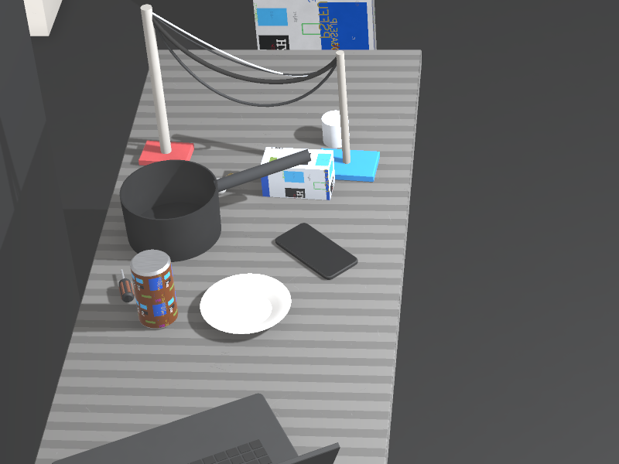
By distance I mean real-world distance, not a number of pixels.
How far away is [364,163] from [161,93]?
0.388m

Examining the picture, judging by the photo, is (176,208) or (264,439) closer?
(264,439)

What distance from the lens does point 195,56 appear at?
3217mm

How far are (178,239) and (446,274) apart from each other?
1.323 m

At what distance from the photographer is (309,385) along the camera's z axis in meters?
2.881

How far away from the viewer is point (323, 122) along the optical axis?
131.76 inches

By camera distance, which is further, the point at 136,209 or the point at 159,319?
the point at 136,209

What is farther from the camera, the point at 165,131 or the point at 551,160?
the point at 551,160

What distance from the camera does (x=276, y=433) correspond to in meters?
2.786

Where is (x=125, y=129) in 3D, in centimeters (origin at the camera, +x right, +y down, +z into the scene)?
(-48.9, -27.3, 485.1)

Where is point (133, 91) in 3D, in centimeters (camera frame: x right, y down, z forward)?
(-48.1, -38.4, 498.8)

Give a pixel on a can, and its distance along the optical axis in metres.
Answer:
(154, 288), 2.948 metres

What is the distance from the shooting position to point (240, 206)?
324.7 centimetres

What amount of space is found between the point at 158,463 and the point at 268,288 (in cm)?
42.5

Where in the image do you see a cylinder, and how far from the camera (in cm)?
(332, 129), 334.1 cm

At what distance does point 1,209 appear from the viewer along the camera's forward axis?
11.469 ft

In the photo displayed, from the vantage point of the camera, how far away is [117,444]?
2.790m

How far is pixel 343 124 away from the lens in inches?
127.82

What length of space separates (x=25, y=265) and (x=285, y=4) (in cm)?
137.1
